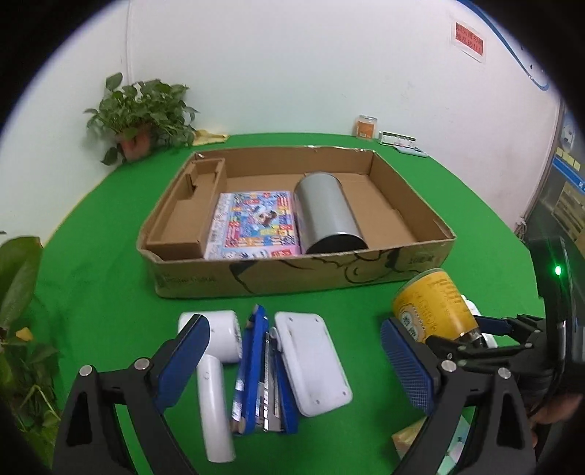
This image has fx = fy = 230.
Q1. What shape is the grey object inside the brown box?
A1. It is a cylinder.

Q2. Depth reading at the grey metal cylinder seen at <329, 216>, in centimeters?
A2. 27.1 cm.

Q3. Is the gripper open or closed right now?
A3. The gripper is open, with its two black fingers spread apart.

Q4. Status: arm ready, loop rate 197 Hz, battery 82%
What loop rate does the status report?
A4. 197 Hz

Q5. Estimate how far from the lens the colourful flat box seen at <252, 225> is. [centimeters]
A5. 30.4 cm.

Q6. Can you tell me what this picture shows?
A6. A robot gripper's black fingers reach over a green table holding an open brown box with items inside, plus several white, blue and orange objects in front of it.

